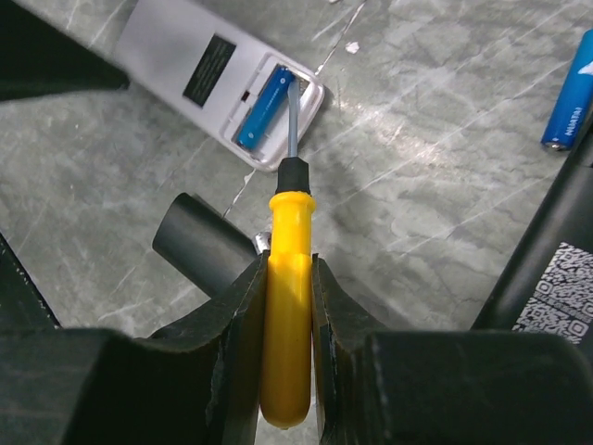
If a line-scan sensor read this frame column by column starting from the left edge, which would it capture first, the dark battery at [542, 294] or the blue battery at [272, 96]?
1. the blue battery 2. the dark battery
Answer: 1
Suppose the right side of the image were blacked out. Would the dark battery at [542, 294] be hidden?
1. no 2. yes
Answer: 2
